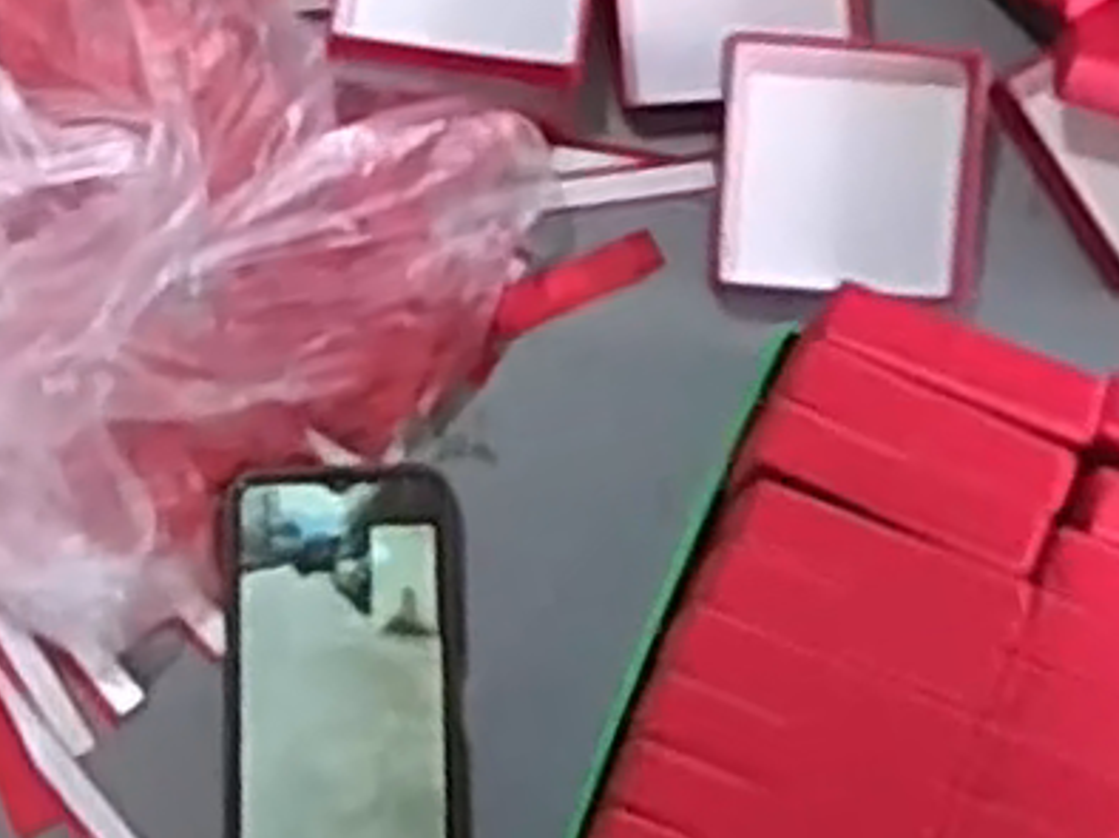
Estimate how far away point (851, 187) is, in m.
0.687
